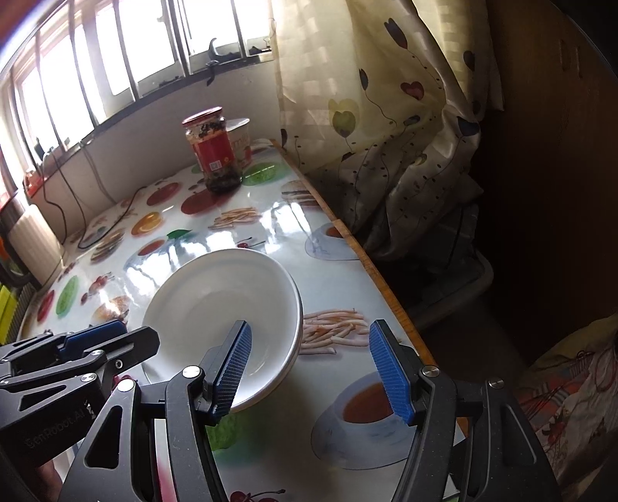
### Work out how far the spot at 207,119 is from the camera's viewpoint.
About 27.2 centimetres from the camera.

### is the spot at 389,199 further away than 30 centimetres from cam
Yes

### Let me know how far beyond the spot at 397,417 the spot at 134,102 sits along the viewing direction.
The spot at 134,102 is 23.5 centimetres farther back.

### How far into the scene is the heart-patterned cream curtain near 387,116, counting from the camera?
36.9 centimetres from the camera.

